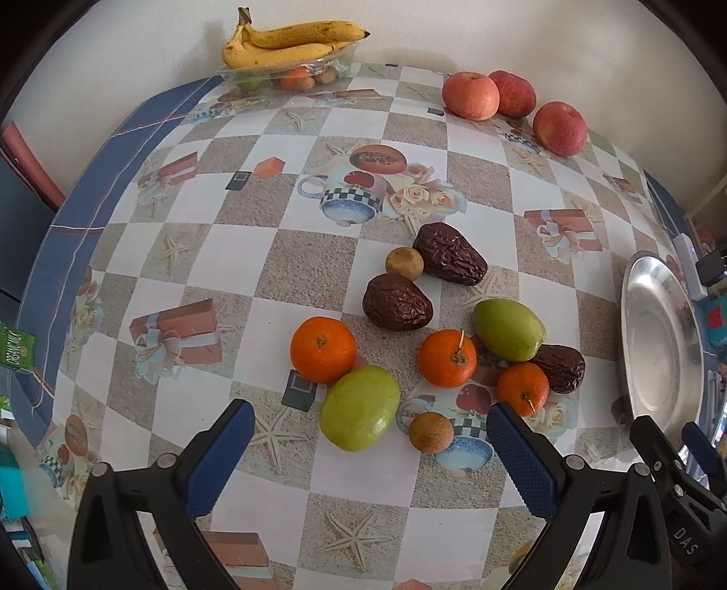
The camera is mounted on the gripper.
the surface at [551, 178] depth value:
9.2in
spatial distance the surface at [551, 178] to the surface at [213, 200]:
14.0in
camera range to the surface at [480, 209]:
8.7in
camera range to the surface at [213, 200]:
8.6in
depth reading for the surface at [506, 382]:
6.3in
